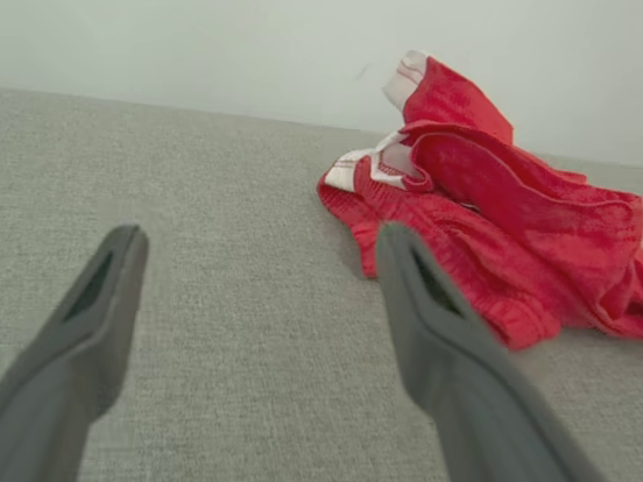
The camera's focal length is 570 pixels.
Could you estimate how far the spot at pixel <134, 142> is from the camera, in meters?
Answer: I'd say 0.345 m.
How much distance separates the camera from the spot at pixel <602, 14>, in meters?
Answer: Around 0.691 m.
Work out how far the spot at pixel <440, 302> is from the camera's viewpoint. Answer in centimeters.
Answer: Depth: 9.0 cm.
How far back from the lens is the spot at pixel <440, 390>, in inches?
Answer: It's roughly 3.2 in from the lens.
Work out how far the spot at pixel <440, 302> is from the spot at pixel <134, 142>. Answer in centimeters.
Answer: Approximately 29.6 cm.
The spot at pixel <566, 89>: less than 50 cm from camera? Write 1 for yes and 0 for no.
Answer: 0
